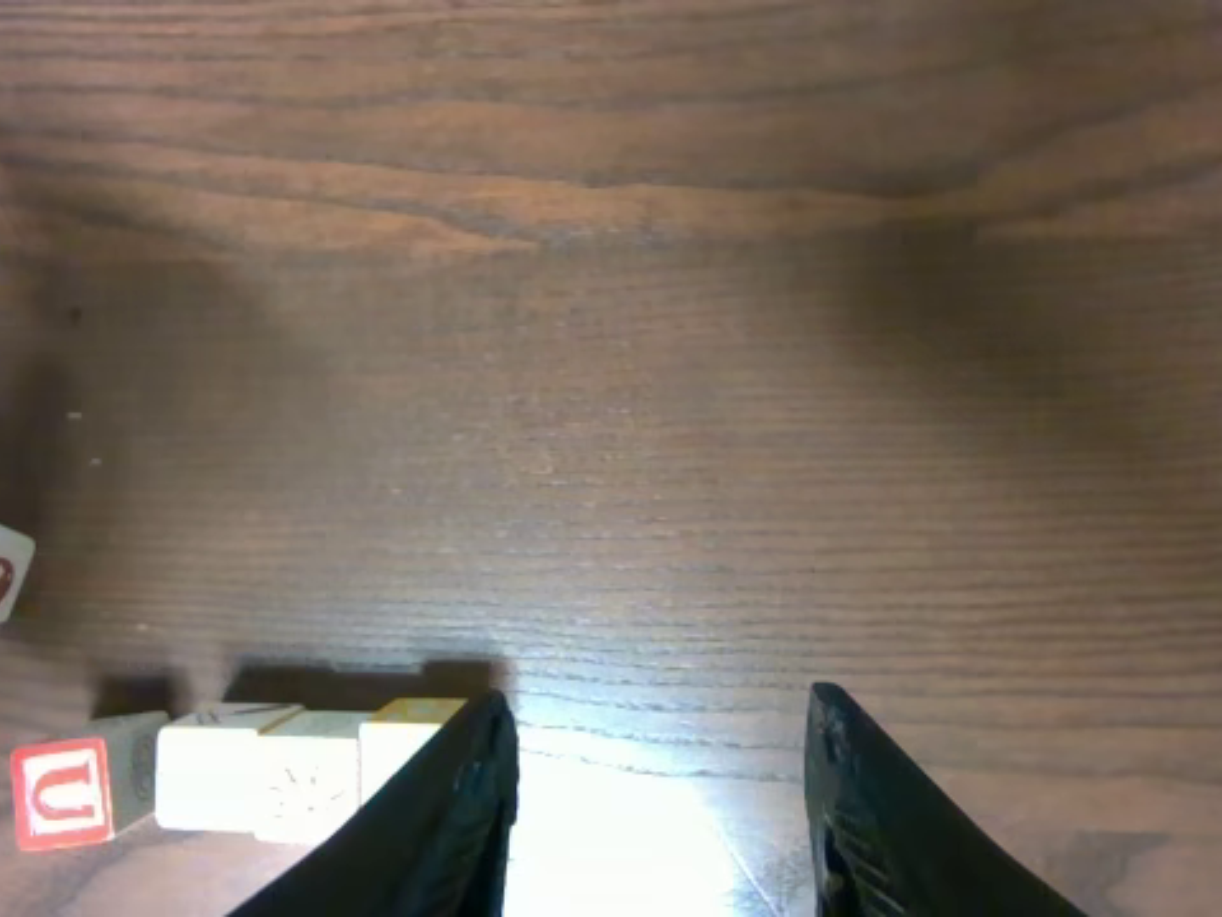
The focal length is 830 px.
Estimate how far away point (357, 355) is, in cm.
27.1
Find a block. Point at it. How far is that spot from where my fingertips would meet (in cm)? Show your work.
Where the fingertips would meet: at (642, 758), depth ~ 9.5 cm
Block: at (82, 775), depth ~ 23.9 cm
Forward = object depth - fingertip depth = 23.9 - 9.5 = 14.4 cm
Right of the fingertips ~ -16.4 cm
Down from the fingertips ~ 5.9 cm
Distance = sqrt(forward**2 + right**2 + down**2) = sqrt(14.4**2 + (-16.4)**2 + 5.9**2) = 22.6 cm
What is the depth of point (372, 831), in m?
0.064
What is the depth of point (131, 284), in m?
0.280
